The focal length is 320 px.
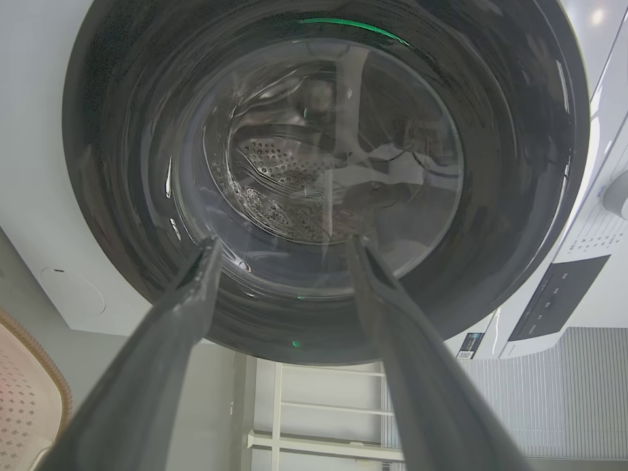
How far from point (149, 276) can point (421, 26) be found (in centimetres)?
37.6

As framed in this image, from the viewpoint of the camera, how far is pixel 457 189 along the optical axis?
329 millimetres

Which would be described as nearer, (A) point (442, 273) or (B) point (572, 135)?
(B) point (572, 135)

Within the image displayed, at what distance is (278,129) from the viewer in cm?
36.2

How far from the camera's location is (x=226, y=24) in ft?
0.80

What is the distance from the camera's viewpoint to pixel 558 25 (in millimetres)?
222

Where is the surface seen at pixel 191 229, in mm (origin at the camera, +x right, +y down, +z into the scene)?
(-149, -8, 383)

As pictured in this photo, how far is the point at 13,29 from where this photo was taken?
267 millimetres

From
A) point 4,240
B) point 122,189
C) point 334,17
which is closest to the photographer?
point 334,17

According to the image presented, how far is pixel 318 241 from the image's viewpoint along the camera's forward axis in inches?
17.46

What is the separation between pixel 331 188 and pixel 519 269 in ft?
0.71

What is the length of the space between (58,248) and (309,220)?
365 mm

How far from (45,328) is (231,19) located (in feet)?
1.95

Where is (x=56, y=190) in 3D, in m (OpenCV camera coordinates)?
(-0.321, -0.057, 0.373)

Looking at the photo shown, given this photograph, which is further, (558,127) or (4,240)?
(4,240)

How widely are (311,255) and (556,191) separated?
27.5 cm

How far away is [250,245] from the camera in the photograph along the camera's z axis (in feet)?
1.44

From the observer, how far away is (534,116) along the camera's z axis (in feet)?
0.87

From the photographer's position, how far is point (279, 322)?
42.8 cm

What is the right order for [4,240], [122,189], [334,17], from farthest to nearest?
1. [4,240]
2. [122,189]
3. [334,17]

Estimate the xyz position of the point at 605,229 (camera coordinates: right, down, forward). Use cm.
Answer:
(35.4, -0.7, 40.2)

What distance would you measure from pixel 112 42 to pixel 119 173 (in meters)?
0.12

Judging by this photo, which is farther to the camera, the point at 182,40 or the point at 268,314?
the point at 268,314
